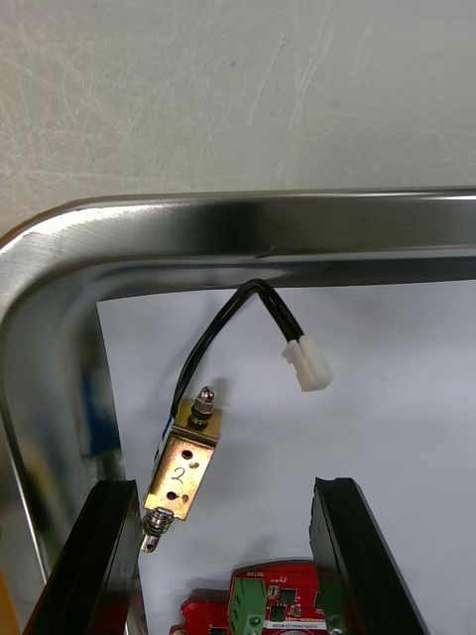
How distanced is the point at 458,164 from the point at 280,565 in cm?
14.1

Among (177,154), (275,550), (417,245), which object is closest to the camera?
(417,245)

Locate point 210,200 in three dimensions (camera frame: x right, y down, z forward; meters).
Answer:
(-0.003, -0.020, 0.071)

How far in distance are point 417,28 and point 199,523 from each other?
15.5cm

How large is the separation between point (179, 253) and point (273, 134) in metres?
0.046

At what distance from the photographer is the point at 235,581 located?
13.6 centimetres

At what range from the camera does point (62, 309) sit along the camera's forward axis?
9.4cm

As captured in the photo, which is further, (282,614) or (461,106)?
(282,614)

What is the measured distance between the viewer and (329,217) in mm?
73

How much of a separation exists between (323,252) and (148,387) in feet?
0.214

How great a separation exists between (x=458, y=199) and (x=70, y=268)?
76 millimetres

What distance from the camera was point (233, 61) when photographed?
0.303 ft

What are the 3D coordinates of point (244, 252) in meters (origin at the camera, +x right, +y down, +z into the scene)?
(0.003, -0.011, 0.074)

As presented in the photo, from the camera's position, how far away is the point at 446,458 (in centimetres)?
13.0

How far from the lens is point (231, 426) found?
119 millimetres

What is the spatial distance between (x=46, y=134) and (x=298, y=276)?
0.073 m

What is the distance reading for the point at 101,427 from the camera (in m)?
0.113

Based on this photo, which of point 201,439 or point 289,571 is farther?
point 289,571

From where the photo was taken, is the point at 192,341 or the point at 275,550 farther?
the point at 275,550

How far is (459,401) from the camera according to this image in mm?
124

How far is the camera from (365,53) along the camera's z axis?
94mm

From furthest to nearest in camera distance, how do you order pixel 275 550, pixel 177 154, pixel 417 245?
pixel 275 550 > pixel 177 154 > pixel 417 245

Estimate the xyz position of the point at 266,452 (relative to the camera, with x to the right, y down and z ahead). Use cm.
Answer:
(1.2, 4.6, 12.3)
